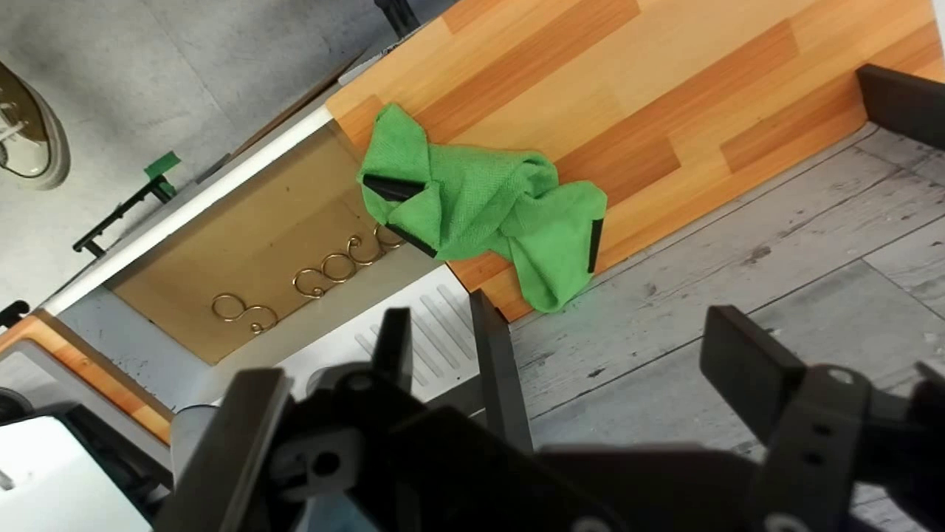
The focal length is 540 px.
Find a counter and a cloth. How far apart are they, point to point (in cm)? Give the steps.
Counter: pixel (708, 66), depth ~ 39.3 cm
Cloth: pixel (480, 200), depth ~ 40.2 cm
Gap in the image plane ~ 19.1 cm
Depth gap = 40.2 - 39.3 = 0.9 cm
Distance = sqrt(gap in the image plane**2 + depth gap**2) = sqrt(19.1**2 + 0.9**2) = 19.1 cm
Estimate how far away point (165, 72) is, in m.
1.01
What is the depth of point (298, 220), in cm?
53.8
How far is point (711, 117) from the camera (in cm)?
41.1
